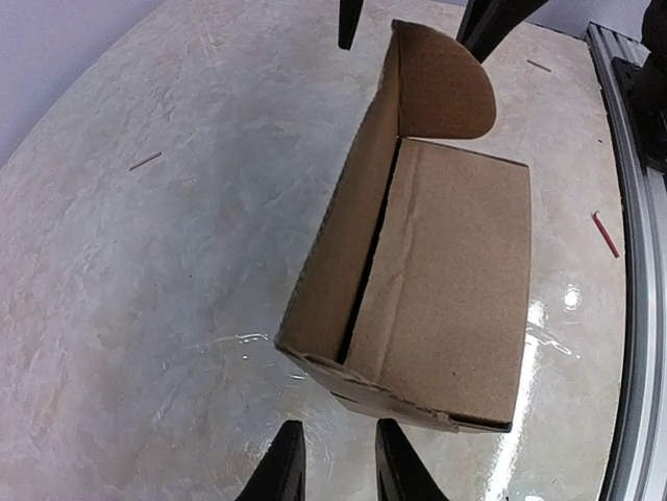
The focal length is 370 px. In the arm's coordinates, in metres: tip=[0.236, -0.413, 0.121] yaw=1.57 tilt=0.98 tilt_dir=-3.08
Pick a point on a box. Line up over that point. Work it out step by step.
Box: at (403, 320)
Going straight down, the gripper lands at: (356, 437)
Offset right in the picture ≈ 0.022 m
Offset up in the picture ≈ 0.035 m
Picture right, in the arm's axes = (cos(yaw), sin(yaw)) = (cos(1.57), sin(1.57)) = (0.001, 1.000)
Picture up, in the arm's axes = (-sin(yaw), cos(yaw)) = (-1.000, 0.001)
Move = offset right × picture right + offset up × picture up = 0.022 × (0.001, 1.000) + 0.035 × (-1.000, 0.001) = (-0.035, 0.022) m
Goal = tip + move = (0.236, -0.413) + (-0.035, 0.022) = (0.201, -0.391) m
Distance to move = √((-0.035)² + 0.022²) = 0.041 m
Already lined up (within 0.02 m)? 0.041 ≥ 0.02, so no
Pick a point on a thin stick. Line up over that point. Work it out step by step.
Thin stick: at (158, 153)
Going straight down, the gripper lands at: (356, 437)
Offset right in the picture ≈ -0.174 m
Offset up in the picture ≈ 0.235 m
Picture right, in the arm's axes = (cos(yaw), sin(yaw)) = (cos(1.57), sin(1.57)) = (0.001, 1.000)
Picture up, in the arm's axes = (-sin(yaw), cos(yaw)) = (-1.000, 0.001)
Move = offset right × picture right + offset up × picture up = -0.174 × (0.001, 1.000) + 0.235 × (-1.000, 0.001) = (-0.235, -0.174) m
Goal = tip + move = (0.236, -0.413) + (-0.235, -0.174) = (0.001, -0.587) m
Distance to move = √((-0.235)² + (-0.174)²) = 0.292 m
Already lined up (within 0.02 m)? 0.292 ≥ 0.02, so no
